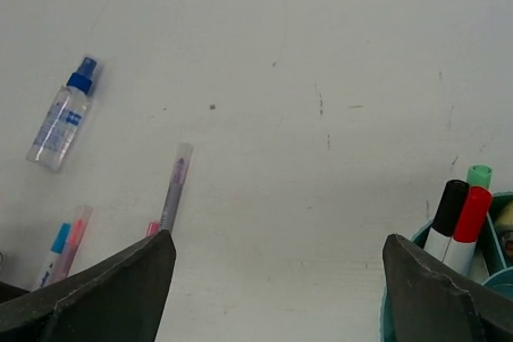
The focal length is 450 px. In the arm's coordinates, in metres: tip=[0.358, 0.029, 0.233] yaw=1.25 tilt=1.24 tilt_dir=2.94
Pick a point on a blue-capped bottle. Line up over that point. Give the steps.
Blue-capped bottle: pixel (65, 116)
Spot straight below the gripper: (375, 302)
Error right in the picture ~ -0.320 m
Error up in the picture ~ 0.197 m
Picture right, in the arm's axes = (cos(yaw), sin(yaw)) = (cos(1.25), sin(1.25)) = (0.315, 0.949)
Picture up, in the arm's axes = (-sin(yaw), cos(yaw)) = (-0.949, 0.315)
Move = error right * picture right + error up * picture up = -0.320 * (0.315, 0.949) + 0.197 * (-0.949, 0.315) = (-0.288, -0.242) m
Goal = tip + move = (0.358, 0.029) + (-0.288, -0.242) = (0.070, -0.213) m
Length of the move = sqrt((-0.288)**2 + (-0.242)**2) = 0.376 m
Lined up to begin with (within 0.02 m)? 0.376 >= 0.02, so no
